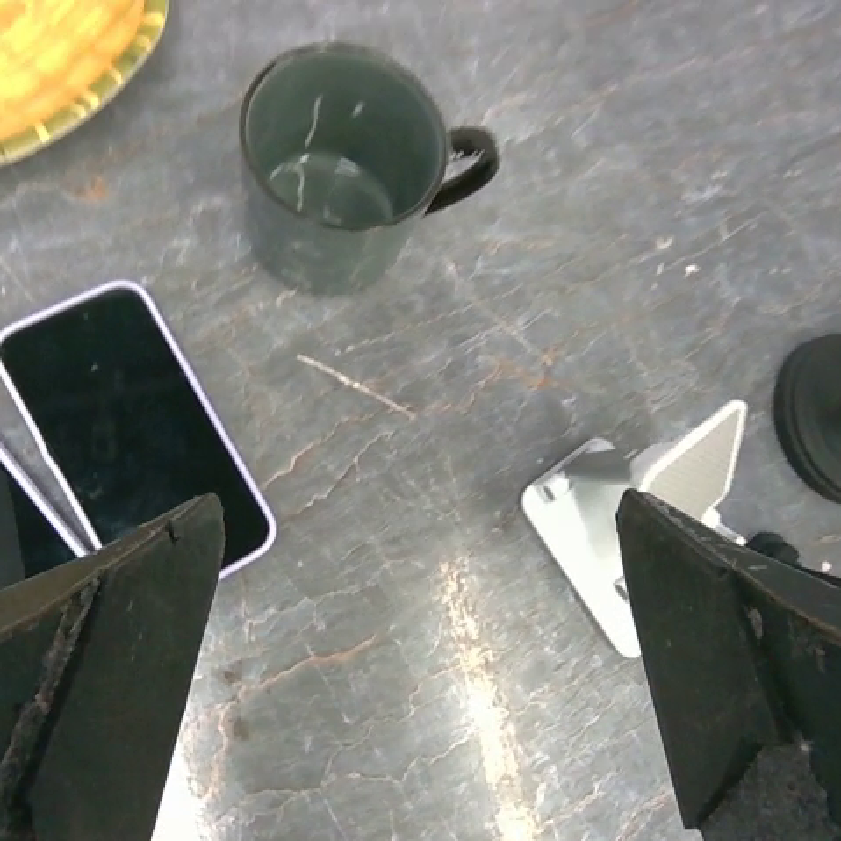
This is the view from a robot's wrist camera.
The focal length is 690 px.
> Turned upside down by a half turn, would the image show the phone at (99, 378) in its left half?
no
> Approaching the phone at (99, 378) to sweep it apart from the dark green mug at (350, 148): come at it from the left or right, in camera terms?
right
